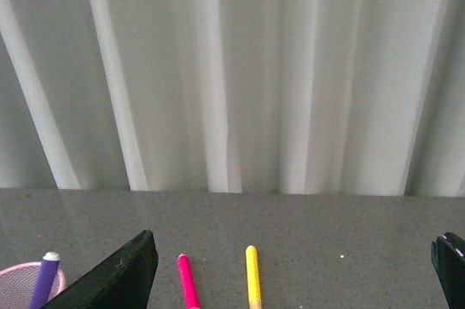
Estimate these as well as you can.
(1) Does the TCP fall short of the pink pen @ (188,283) after 50 cm along its heading? (Y/N)
Solution: N
(2) Does the TCP fall short of the purple pen @ (51,260) after 24 cm along its heading? (Y/N)
Solution: N
(3) Does the TCP fall short of the yellow marker after 50 cm along its heading? (Y/N)
Solution: N
(4) how far left right up down to get on the yellow marker
Solution: I'd say 1.7 cm left and 28.3 cm down.
(5) Tell me the sideways distance I'd have to cover to line up with the pink pen @ (188,283).
Solution: Just about 10.4 cm left.
(6) Is the purple pen @ (51,260) right of the gripper or left of it?
Solution: I'd say left.
(7) How much up or down, in end-effector terms, separates the jaws' aim from the pink pen @ (188,283)?
Solution: Just 28.3 cm down.
